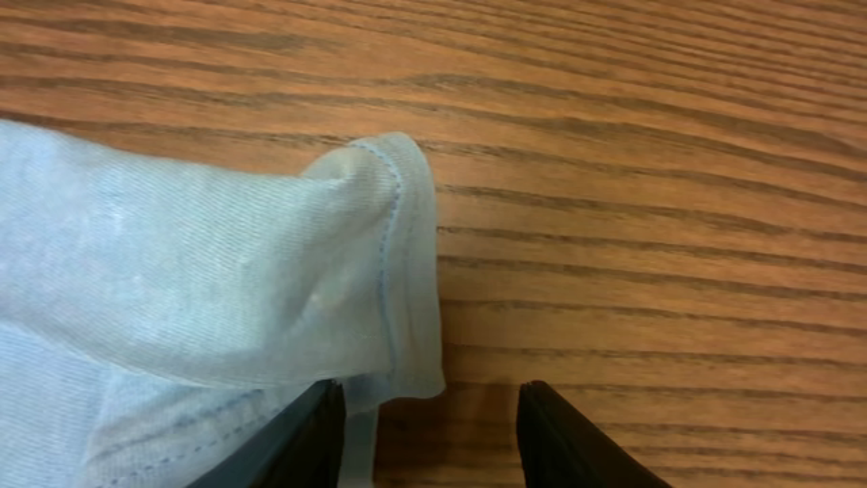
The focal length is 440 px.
Input: Is the gap between the fingertips and the cloth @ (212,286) smaller than 40 mm? (yes/no)
Output: No
